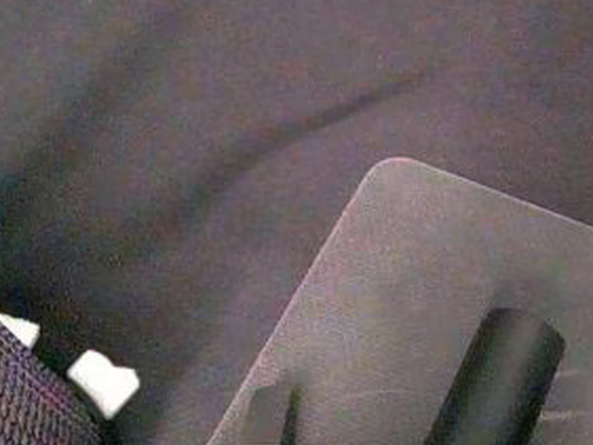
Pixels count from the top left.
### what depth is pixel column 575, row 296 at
0.196 m

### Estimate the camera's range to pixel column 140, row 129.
0.239 m

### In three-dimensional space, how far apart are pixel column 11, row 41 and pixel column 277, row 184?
0.100 m

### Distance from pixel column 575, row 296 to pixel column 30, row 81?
0.166 m

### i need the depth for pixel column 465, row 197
0.214 m

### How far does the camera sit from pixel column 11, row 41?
0.263 m

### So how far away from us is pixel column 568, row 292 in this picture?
0.196 m

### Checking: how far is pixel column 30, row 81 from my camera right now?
0.253 m

